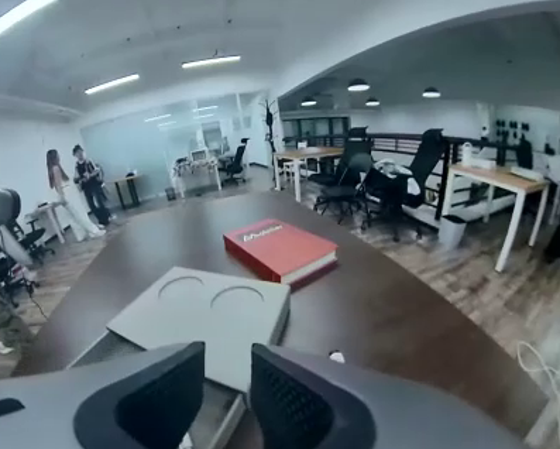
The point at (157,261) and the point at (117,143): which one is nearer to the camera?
point at (157,261)

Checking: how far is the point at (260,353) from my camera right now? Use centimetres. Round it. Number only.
9

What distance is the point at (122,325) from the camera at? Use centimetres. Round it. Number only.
23

